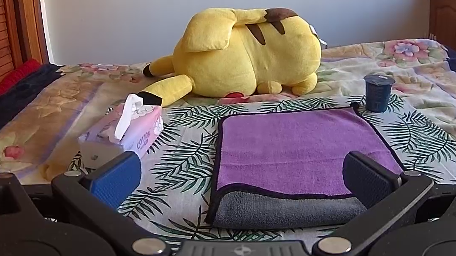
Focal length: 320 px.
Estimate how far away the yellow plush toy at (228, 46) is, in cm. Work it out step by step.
True size ≈ 21.1 cm
Opposite edges: (225, 8), (232, 92)
Size in the image = sqrt((232 - 225)^2 + (92 - 8)^2) = 84 px
Depth = focal length * true size / size in the image = 320 * 21.1 / 84 = 80.4 cm
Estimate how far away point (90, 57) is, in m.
1.770
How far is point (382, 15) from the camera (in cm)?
177.4
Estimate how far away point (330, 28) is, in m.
1.789
